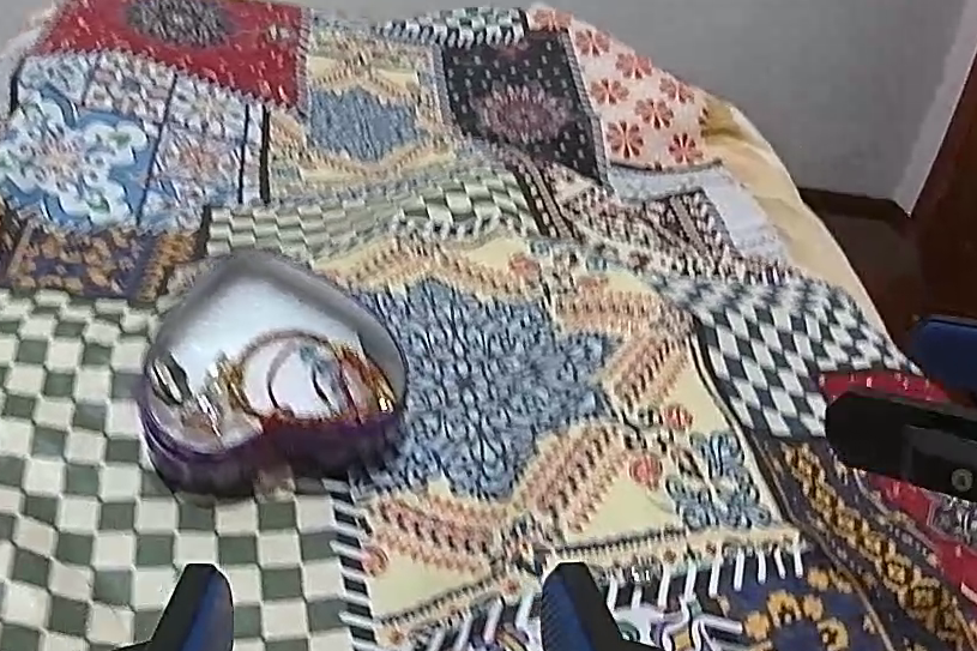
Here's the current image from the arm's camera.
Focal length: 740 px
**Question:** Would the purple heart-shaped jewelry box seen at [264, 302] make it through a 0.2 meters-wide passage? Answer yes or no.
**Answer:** yes

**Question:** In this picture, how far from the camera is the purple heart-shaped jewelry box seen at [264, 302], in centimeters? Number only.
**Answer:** 29.9

